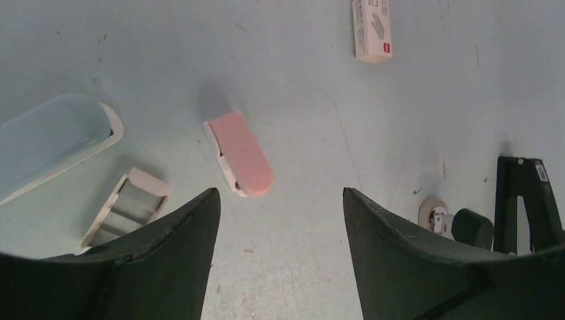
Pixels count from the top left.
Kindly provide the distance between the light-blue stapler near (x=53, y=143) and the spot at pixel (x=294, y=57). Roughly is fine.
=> approx. 182mm
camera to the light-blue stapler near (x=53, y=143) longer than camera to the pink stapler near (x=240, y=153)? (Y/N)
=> N
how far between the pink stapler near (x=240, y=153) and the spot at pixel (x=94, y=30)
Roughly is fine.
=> approx. 130mm
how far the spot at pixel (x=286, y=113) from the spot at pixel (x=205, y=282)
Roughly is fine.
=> approx. 158mm
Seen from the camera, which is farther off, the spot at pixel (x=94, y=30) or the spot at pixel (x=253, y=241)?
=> the spot at pixel (x=253, y=241)
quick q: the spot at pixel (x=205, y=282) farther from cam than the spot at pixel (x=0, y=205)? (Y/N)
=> N
